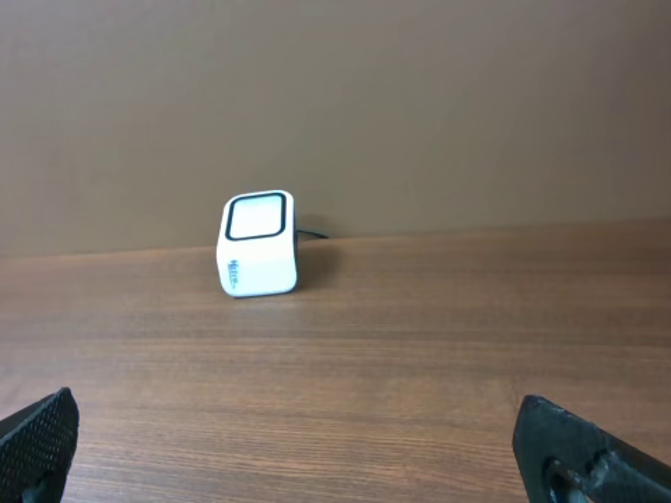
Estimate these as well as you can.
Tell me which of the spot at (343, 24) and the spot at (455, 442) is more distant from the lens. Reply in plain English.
Of the spot at (343, 24) and the spot at (455, 442), the more distant from the viewpoint is the spot at (343, 24).
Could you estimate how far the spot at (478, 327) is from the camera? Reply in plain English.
From where the picture was taken, the spot at (478, 327) is about 42.3 cm away.
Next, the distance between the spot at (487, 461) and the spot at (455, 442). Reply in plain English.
The actual distance between the spot at (487, 461) and the spot at (455, 442) is close to 2.3 cm.
